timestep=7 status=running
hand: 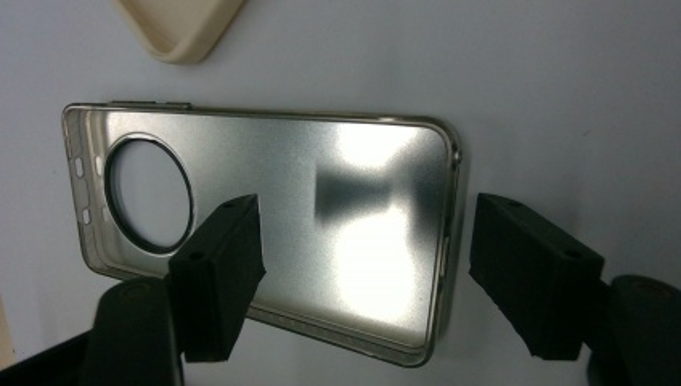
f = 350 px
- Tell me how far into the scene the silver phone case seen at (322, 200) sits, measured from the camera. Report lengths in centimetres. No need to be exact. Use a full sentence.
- The silver phone case seen at (322, 200) appears at a camera distance of 13 cm.
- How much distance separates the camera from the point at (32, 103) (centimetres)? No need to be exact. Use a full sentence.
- The distance from the camera to the point at (32, 103) is 19 cm.
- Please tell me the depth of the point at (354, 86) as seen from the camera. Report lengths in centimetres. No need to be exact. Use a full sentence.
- The point at (354, 86) lies at roughly 11 cm from the camera.
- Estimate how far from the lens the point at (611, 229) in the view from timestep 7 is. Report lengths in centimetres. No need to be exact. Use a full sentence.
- Measured from the camera, the point at (611, 229) in the view from timestep 7 is 9 cm away.
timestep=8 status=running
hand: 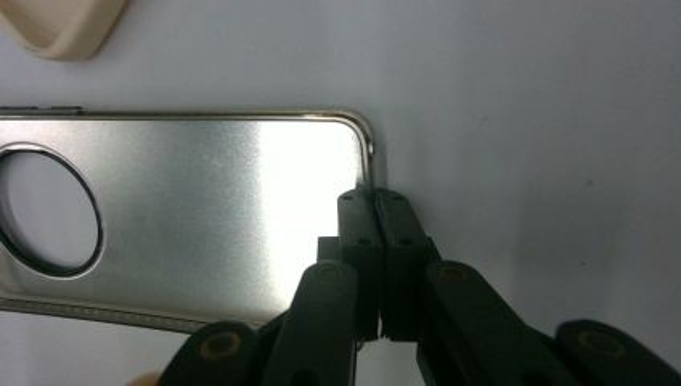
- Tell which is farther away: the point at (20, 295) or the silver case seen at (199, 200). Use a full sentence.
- Measured from the camera, the farther of the point at (20, 295) and the silver case seen at (199, 200) is the point at (20, 295).
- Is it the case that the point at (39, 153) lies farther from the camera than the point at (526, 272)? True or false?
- true
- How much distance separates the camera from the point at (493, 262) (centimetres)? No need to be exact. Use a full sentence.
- From where the picture was taken, the point at (493, 262) is about 11 cm away.
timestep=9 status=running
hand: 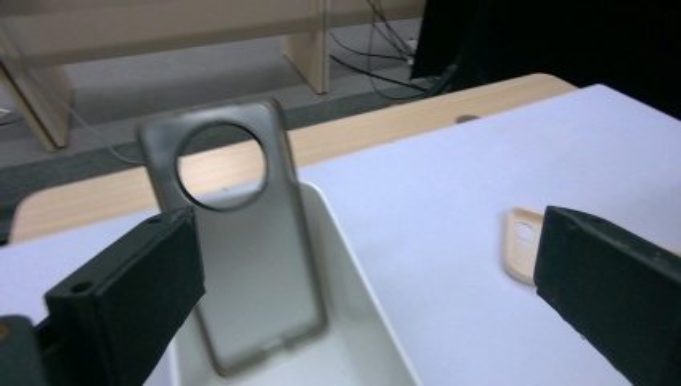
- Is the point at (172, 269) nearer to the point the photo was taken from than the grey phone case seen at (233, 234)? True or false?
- true
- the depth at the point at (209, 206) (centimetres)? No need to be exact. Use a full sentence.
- The distance between the camera and the point at (209, 206) comes out to 21 cm.
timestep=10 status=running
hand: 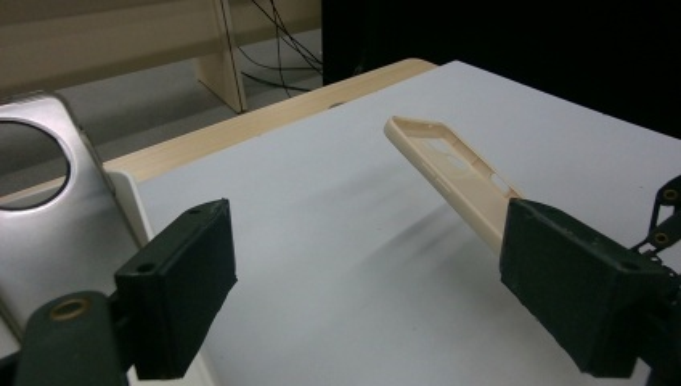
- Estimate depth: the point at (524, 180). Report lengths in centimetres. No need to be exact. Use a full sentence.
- From the viewpoint of this photo, the point at (524, 180) is 38 cm away.
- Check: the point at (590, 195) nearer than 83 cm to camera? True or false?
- true
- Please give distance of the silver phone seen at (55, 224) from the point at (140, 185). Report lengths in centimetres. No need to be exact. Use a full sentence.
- The real-world distance between the silver phone seen at (55, 224) and the point at (140, 185) is approximately 16 cm.
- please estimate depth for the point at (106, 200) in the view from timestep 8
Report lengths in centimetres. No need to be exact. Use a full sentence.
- The camera is separated from the point at (106, 200) in the view from timestep 8 by 14 cm.
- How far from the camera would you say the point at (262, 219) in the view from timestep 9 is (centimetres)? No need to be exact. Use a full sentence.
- The point at (262, 219) in the view from timestep 9 has a depth from the camera of 22 cm.
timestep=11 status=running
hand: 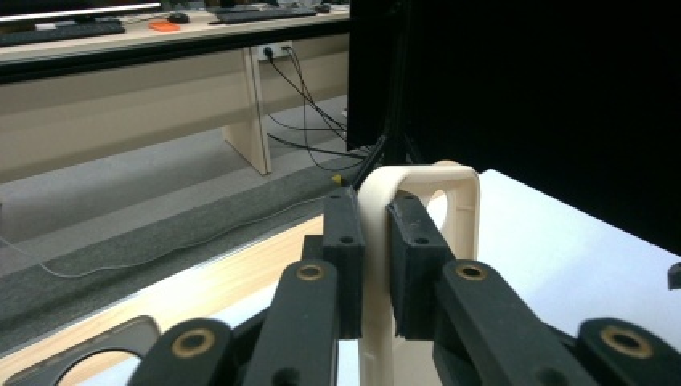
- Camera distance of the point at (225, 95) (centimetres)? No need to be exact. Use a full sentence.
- From the look of it, the point at (225, 95) is 155 cm from the camera.
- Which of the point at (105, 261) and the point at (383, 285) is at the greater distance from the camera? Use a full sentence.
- Of the point at (105, 261) and the point at (383, 285), the camera is farther from the point at (105, 261).
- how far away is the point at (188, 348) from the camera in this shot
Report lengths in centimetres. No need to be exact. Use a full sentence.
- The scene depth at the point at (188, 348) is 5 cm.
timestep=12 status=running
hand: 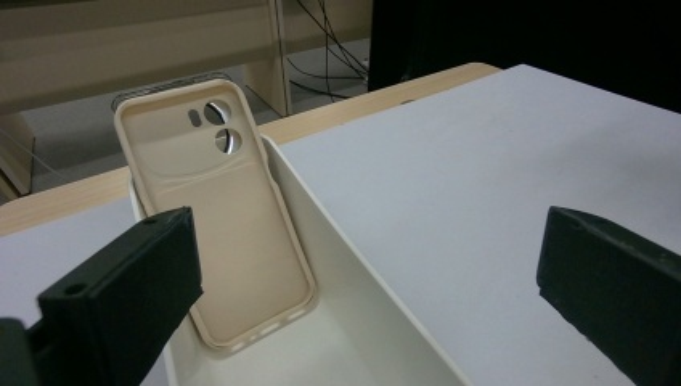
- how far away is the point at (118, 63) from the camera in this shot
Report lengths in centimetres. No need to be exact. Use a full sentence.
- Looking through the camera, the point at (118, 63) is about 136 cm away.
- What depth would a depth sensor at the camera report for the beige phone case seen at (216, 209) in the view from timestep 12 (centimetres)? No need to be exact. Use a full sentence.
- The beige phone case seen at (216, 209) in the view from timestep 12 appears at a camera distance of 23 cm.
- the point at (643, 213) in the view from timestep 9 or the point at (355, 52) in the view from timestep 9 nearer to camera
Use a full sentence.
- Comparing how far the point at (643, 213) in the view from timestep 9 and the point at (355, 52) in the view from timestep 9 are from the camera, the nearer is the point at (643, 213) in the view from timestep 9.
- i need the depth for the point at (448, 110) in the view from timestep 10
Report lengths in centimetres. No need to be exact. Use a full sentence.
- The point at (448, 110) in the view from timestep 10 is at a depth of 49 cm.
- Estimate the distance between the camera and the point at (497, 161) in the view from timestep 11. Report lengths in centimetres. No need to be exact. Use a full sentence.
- Along the camera's viewing axis, the point at (497, 161) in the view from timestep 11 is 123 cm out.
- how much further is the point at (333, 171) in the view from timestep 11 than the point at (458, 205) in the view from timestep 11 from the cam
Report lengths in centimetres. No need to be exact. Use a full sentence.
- From the camera, the point at (333, 171) in the view from timestep 11 is more distant than the point at (458, 205) in the view from timestep 11 by 172 cm.
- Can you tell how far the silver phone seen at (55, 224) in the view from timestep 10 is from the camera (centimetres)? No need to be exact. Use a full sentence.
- The silver phone seen at (55, 224) in the view from timestep 10 has a depth from the camera of 21 cm.
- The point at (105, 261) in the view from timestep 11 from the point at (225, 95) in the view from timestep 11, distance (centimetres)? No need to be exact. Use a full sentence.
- The point at (105, 261) in the view from timestep 11 and the point at (225, 95) in the view from timestep 11 are 84 cm apart.
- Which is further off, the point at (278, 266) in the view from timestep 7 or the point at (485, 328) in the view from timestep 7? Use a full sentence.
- Depth comparison of the point at (278, 266) in the view from timestep 7 and the point at (485, 328) in the view from timestep 7: the farther is the point at (278, 266) in the view from timestep 7.
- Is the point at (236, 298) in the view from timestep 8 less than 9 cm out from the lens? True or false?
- false
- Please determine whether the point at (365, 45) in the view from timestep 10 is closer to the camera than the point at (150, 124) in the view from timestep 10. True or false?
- true
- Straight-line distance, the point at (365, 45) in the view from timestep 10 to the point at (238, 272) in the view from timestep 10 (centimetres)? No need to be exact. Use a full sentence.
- The segment joining the point at (365, 45) in the view from timestep 10 and the point at (238, 272) in the view from timestep 10 has a length of 138 cm.
